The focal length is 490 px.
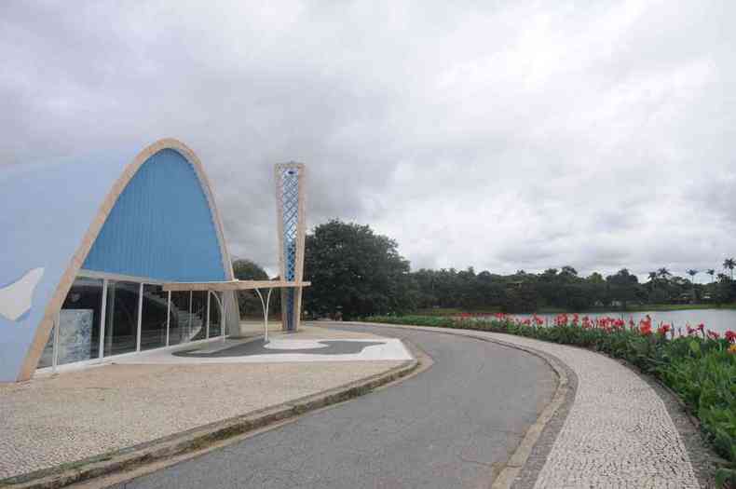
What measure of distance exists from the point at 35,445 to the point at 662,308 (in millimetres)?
41263

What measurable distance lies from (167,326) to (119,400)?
8657 mm

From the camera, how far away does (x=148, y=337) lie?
47.2 feet

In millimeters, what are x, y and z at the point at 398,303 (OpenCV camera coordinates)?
(2636, 5110, 42375)

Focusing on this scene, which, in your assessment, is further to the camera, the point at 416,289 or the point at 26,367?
the point at 416,289

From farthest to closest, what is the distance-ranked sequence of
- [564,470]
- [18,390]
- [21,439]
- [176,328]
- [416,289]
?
[416,289] → [176,328] → [18,390] → [21,439] → [564,470]

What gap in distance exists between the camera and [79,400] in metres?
7.33

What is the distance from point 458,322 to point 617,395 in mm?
18295

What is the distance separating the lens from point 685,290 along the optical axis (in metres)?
46.8

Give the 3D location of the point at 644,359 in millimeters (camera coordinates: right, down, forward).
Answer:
(5711, 2369, 10062)

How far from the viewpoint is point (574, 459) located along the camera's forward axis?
183 inches

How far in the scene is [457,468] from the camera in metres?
4.50

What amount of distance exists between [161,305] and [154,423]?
9.94 metres

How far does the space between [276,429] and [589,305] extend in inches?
1826

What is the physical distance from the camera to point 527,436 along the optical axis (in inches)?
219

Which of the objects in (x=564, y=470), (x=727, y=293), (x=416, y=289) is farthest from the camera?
(x=416, y=289)

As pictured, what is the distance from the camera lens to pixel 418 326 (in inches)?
1099

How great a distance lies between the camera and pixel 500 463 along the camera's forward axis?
15.4ft

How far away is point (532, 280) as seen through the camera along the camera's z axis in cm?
5575

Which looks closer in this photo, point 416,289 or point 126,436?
point 126,436

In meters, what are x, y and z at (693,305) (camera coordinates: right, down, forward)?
(24.77, 4.61, 37.03)

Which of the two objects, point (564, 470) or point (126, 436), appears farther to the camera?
point (126, 436)

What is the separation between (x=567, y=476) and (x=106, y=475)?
4.16m
